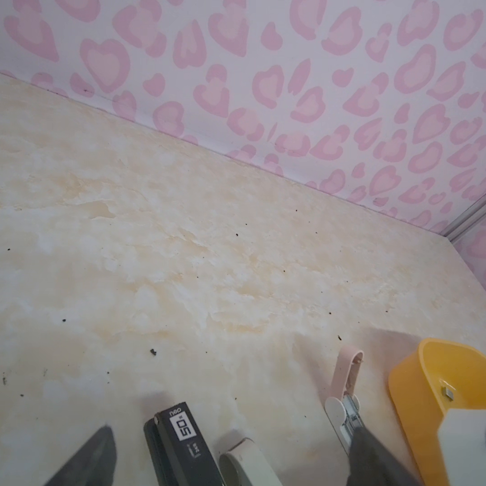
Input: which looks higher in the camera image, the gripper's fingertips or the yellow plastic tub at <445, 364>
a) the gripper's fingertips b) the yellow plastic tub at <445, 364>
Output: b) the yellow plastic tub at <445, 364>
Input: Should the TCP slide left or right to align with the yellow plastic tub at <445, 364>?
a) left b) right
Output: b) right
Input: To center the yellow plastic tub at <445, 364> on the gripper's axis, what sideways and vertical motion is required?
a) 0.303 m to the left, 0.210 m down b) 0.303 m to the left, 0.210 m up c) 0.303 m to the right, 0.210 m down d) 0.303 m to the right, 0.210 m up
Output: c) 0.303 m to the right, 0.210 m down
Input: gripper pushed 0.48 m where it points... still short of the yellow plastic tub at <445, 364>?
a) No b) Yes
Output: a) No
